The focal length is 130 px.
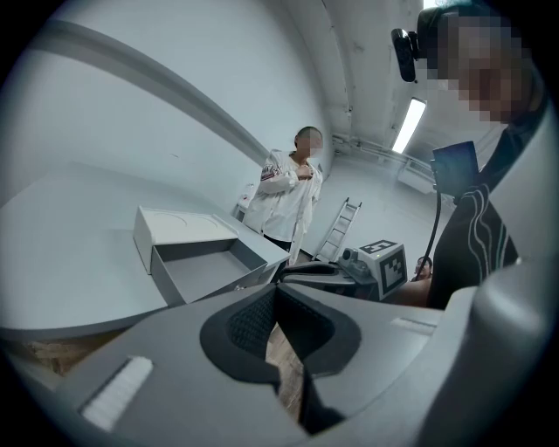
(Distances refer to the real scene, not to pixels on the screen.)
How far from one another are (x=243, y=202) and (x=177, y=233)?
1.441 m

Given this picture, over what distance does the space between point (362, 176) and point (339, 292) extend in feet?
12.946

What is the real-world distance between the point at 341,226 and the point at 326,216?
0.507 metres

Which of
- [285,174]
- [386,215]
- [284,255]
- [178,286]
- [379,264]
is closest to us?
[379,264]

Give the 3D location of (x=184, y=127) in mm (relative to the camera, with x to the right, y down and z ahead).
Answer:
(-747, -748, 776)

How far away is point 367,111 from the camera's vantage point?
1736mm

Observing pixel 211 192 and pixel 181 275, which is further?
pixel 211 192

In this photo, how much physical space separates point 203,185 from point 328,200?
315.7 centimetres

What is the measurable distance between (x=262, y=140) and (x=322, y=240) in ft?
9.332

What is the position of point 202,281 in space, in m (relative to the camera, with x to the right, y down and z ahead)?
(-0.156, 0.121, 0.233)

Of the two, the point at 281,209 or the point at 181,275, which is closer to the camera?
the point at 181,275

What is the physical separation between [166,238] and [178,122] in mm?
1102

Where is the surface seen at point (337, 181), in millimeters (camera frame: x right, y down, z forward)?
(1647, -1161, 3455)

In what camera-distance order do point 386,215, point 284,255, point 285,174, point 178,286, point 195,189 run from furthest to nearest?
point 386,215 → point 195,189 → point 285,174 → point 284,255 → point 178,286

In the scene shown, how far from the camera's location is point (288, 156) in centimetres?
84.7

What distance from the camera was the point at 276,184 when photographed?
73.8 centimetres

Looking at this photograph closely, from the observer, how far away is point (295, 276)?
0.577 ft

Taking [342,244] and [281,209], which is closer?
[281,209]

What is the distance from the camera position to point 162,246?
190 mm

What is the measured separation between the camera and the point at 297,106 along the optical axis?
145.1 cm

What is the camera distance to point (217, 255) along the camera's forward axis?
0.342 meters

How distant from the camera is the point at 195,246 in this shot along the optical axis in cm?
26.2

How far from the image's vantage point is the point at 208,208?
2.525 ft
